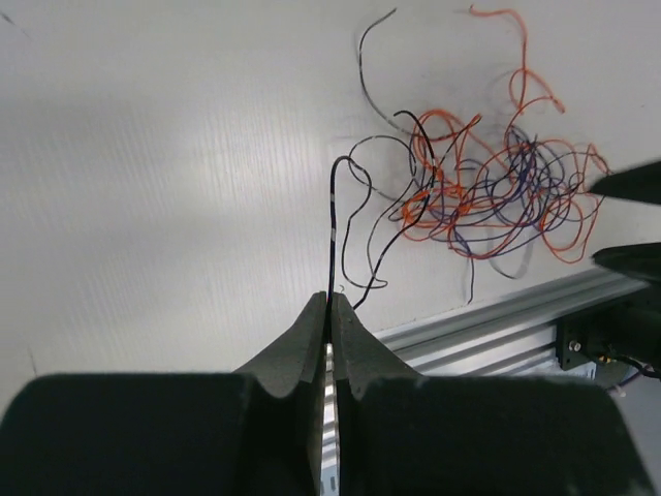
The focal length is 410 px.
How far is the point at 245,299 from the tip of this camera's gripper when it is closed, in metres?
0.198

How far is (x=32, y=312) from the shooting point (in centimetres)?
28.9

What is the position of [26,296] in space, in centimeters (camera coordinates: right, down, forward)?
(-20.4, 2.7, 28.5)

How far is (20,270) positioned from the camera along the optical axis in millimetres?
280

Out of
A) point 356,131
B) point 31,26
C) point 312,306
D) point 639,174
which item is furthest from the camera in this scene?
point 356,131

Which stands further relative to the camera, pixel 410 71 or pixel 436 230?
pixel 436 230

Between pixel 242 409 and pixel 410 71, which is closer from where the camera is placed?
pixel 242 409

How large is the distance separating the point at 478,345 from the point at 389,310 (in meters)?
0.126

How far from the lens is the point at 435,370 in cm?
42.2

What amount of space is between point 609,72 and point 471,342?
32.3 centimetres

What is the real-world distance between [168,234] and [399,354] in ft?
0.801

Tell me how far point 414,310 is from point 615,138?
302mm

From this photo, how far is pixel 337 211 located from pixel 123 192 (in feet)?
0.539

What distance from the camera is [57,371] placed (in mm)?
305

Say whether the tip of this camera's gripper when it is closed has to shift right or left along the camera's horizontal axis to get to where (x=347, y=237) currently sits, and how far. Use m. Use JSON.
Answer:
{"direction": "right", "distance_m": 0.026}

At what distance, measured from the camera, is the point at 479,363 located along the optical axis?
0.442 m

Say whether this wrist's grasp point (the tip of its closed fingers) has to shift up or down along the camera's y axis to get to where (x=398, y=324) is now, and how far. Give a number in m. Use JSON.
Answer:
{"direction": "down", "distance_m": 0.049}

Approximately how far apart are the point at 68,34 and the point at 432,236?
31.8cm

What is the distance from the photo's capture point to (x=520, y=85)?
15.06 inches

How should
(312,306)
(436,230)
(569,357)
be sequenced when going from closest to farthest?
(312,306) → (436,230) → (569,357)

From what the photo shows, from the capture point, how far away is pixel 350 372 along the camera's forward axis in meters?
0.076

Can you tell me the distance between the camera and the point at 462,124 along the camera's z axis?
14.53 inches

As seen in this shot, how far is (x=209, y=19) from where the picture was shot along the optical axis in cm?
28.5

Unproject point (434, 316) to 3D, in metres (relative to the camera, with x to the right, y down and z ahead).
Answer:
(0.115, 0.060, 0.405)

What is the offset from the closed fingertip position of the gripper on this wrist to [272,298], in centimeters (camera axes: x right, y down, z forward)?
(-3.9, 1.8, 19.5)

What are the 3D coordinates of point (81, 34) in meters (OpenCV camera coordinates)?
(-0.154, -0.144, 0.263)
